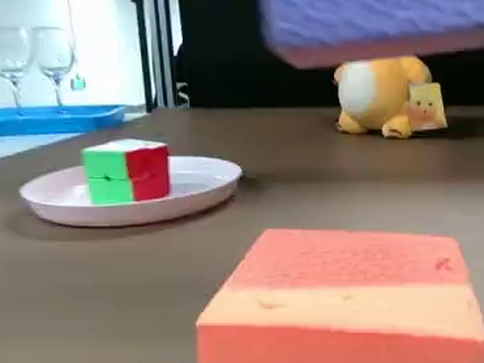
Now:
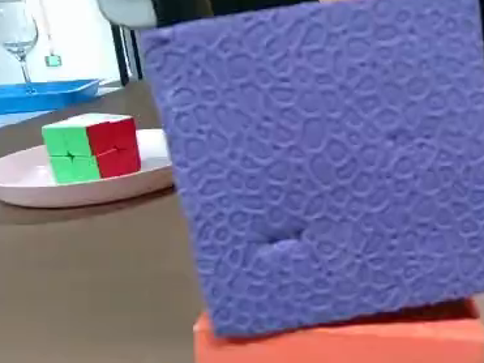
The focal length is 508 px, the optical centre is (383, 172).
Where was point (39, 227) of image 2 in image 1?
[76, 245]
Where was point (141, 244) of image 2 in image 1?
[173, 266]
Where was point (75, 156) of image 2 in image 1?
[112, 178]
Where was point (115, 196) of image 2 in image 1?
[147, 219]
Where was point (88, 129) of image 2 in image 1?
[127, 155]
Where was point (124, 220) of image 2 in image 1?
[156, 241]
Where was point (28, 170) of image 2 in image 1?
[66, 190]
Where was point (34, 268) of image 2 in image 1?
[74, 282]
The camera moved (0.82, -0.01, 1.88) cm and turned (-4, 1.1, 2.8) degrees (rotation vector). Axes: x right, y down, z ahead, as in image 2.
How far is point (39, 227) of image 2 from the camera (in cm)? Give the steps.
Match in image 1: (76, 245)
Lens distortion: small
Without the rotation = (76, 245) rotated by (4, -1.1, -2.8) degrees = (68, 225)
Parallax in x = 68 - 39 = 29 px
Pixels from centre = 68 - 383 = -315 px
Depth = (focal length · move right - pixels from centre · move ahead) / parallax = (508 · 0.82 - (-315) · 1.88) / 29 = (416.56 - (-592.2)) / 29 = 1008.76 / 29 = 34.8 cm
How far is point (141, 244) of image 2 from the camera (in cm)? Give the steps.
Match in image 1: (173, 266)
Lens distortion: small
Without the rotation = (173, 266) rotated by (4, -1.1, -2.8) degrees = (168, 241)
Parallax in x = 168 - 141 = 27 px
Pixels from centre = 168 - 383 = -215 px
Depth = (focal length · move right - pixels from centre · move ahead) / parallax = (508 · 0.82 - (-215) · 1.88) / 27 = (416.56 - (-404.2)) / 27 = 820.76 / 27 = 30.4 cm
